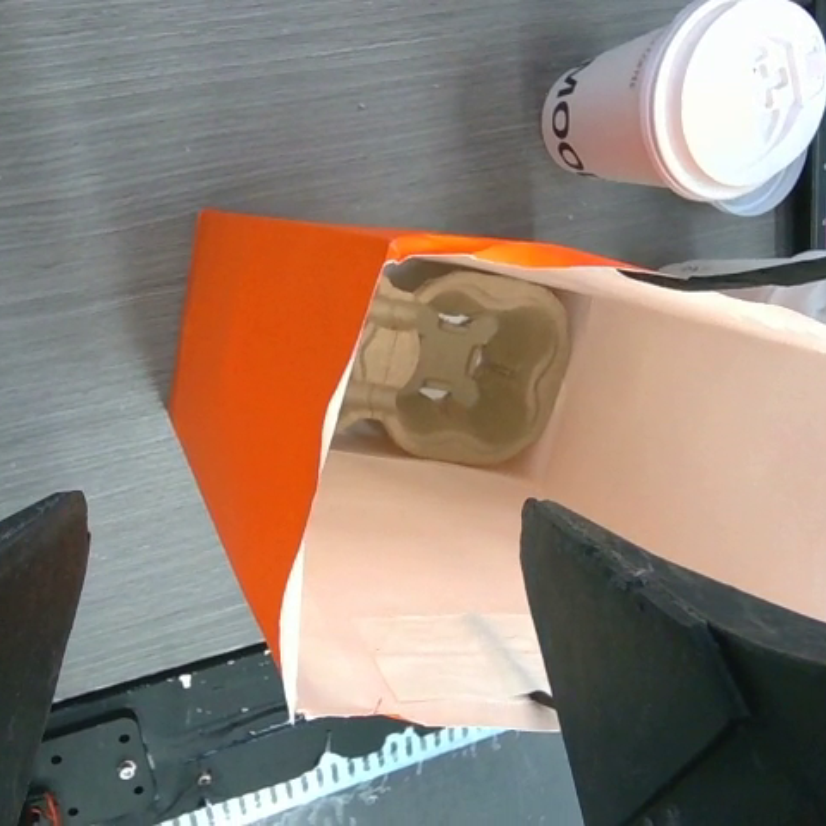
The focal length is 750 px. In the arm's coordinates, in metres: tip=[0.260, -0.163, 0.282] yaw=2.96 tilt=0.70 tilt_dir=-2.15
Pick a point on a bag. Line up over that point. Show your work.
Bag: pixel (809, 468)
Where the gripper would land: (154, 337)
Offset right in the image ≈ 0.188 m
Offset up in the image ≈ -0.021 m
Image right, in the arm's axes = (cos(yaw), sin(yaw)) = (cos(2.96), sin(2.96)) = (-0.984, 0.181)
Image up, in the arm's axes = (-sin(yaw), cos(yaw)) = (-0.181, -0.984)
Move = offset right × image right + offset up × image up = 0.188 × (-0.984, 0.181) + (-0.021) × (-0.181, -0.984) = (-0.181, 0.055) m
New position = tip + move = (0.260, -0.163) + (-0.181, 0.055) = (0.079, -0.108) m
Length of the move = √((-0.181)² + 0.055²) = 0.189 m
Lined up before moving (within 0.02 m)? 0.189 ≥ 0.02, so no
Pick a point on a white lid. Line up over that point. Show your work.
White lid: pixel (742, 69)
Where the gripper would land: (154, 337)
Offset right in the image ≈ 0.246 m
Offset up in the image ≈ 0.127 m
Image right, in the arm's axes = (cos(yaw), sin(yaw)) = (cos(2.96), sin(2.96)) = (-0.984, 0.181)
Image up, in the arm's axes = (-sin(yaw), cos(yaw)) = (-0.181, -0.984)
Move = offset right × image right + offset up × image up = 0.246 × (-0.984, 0.181) + 0.127 × (-0.181, -0.984) = (-0.265, -0.080) m
New position = tip + move = (0.260, -0.163) + (-0.265, -0.080) = (-0.005, -0.243) m
Length of the move = √((-0.265)² + (-0.080)²) = 0.277 m
Lined up before moving (within 0.02 m)? 0.277 ≥ 0.02, so no
